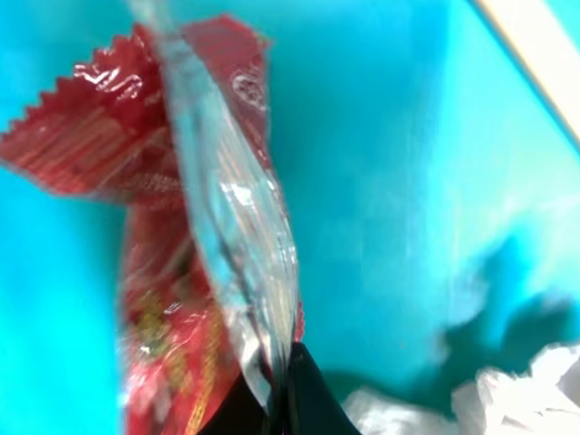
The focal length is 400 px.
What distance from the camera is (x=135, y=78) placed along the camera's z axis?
0.091 m

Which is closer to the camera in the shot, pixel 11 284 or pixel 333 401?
pixel 333 401

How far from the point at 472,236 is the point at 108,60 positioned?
9.9 centimetres

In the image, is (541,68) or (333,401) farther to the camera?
(541,68)

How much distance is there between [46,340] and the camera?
5.12 inches

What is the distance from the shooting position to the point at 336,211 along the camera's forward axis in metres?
0.104

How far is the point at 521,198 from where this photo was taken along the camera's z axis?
9.9 centimetres

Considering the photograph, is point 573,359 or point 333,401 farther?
point 573,359

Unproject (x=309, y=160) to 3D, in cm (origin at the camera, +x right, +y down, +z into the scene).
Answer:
(0.5, -1.4, 9.8)

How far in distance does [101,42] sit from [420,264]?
0.097 m

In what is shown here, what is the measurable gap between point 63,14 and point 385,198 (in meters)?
0.086

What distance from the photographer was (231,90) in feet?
0.295

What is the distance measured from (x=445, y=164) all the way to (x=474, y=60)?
23mm

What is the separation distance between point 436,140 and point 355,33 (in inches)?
1.22

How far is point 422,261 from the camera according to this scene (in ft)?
0.355

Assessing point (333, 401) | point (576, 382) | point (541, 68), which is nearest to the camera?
point (333, 401)

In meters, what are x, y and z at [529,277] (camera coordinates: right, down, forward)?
(0.065, 0.016, 0.108)

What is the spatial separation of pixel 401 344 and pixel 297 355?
50mm

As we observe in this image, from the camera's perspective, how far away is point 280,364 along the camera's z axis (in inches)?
3.11

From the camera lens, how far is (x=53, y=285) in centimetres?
12.0

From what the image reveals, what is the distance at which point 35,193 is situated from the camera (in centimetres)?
10.8

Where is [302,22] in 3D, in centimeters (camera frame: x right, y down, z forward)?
(0.3, -4.2, 8.6)

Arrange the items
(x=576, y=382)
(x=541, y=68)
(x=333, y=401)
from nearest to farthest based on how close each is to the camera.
1. (x=333, y=401)
2. (x=541, y=68)
3. (x=576, y=382)
